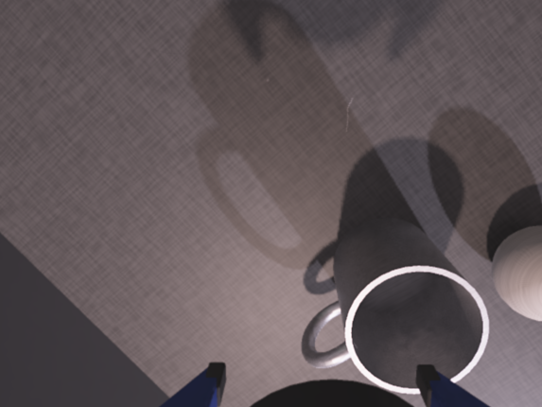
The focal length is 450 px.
What's the depth of the mug at 399,308 in this frame, in millimeters?

359 millimetres.

Determine whether point 338,112 is located at a distance greater than 100 millimetres from the camera.

Yes.

depth check: point 350,12 beyond point 58,339?

No.

Please report the distance between the lens and point 260,167. (in millimeters)

342 millimetres.

So how far away from us is point 218,10 in this picture, in millimeters?

316 millimetres.

